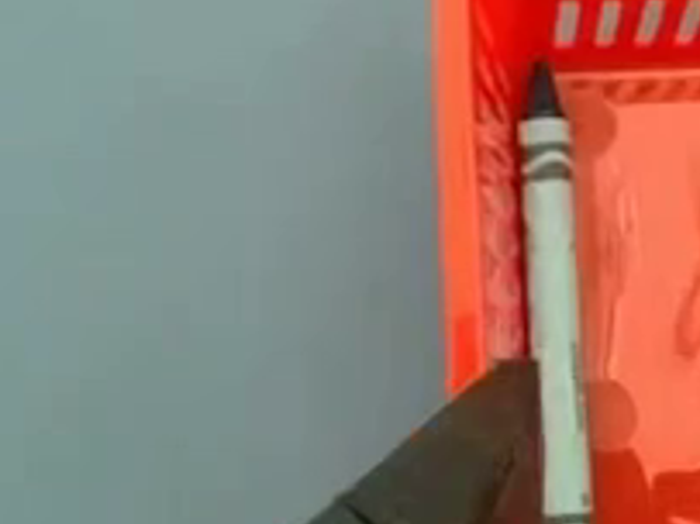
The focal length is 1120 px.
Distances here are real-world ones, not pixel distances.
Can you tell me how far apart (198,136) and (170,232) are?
1.7cm

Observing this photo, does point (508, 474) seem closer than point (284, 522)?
Yes

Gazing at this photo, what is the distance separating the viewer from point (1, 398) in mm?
199

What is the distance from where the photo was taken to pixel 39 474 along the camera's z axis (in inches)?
7.73

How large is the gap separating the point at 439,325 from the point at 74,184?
2.63 inches

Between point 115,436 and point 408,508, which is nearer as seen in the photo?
point 408,508

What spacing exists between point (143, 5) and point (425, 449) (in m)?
0.14

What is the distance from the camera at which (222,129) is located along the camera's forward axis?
20.1 centimetres

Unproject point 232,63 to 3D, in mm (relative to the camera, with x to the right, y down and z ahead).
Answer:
(-19, -35, 203)

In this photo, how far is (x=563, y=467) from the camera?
7.02 inches

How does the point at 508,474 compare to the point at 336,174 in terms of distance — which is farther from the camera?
the point at 336,174

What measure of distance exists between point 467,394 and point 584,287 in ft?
0.33

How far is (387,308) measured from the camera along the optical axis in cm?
19.4

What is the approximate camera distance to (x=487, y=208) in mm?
149

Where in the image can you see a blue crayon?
(550, 336)

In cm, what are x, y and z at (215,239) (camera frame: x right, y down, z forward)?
(-2.2, -0.4, 19.9)

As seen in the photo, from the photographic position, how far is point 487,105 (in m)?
0.15

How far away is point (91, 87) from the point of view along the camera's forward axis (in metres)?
0.20
